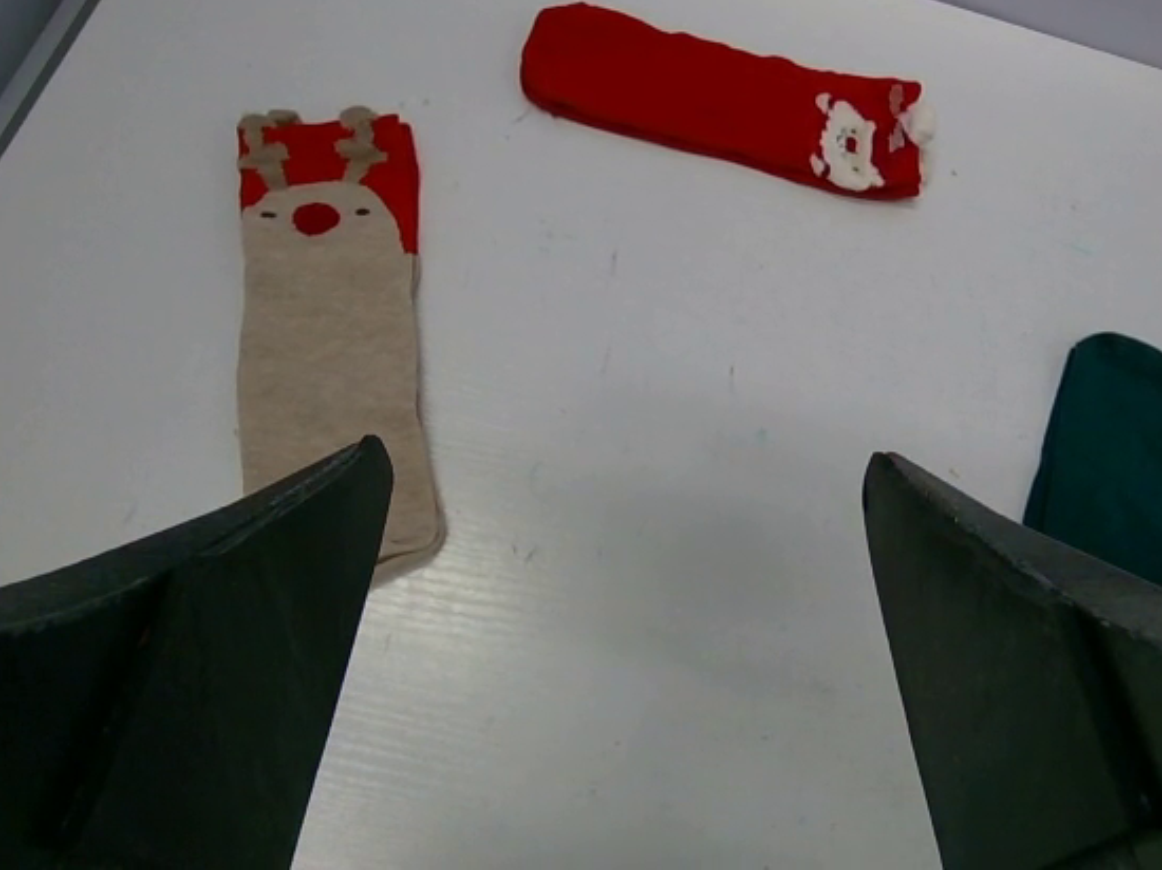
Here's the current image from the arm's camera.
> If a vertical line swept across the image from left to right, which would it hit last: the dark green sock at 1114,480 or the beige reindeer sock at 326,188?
the dark green sock
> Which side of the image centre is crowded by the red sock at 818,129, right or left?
right
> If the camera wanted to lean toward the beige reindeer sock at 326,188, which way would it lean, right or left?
left
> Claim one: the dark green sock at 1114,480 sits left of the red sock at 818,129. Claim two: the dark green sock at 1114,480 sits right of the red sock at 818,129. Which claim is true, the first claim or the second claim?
the second claim
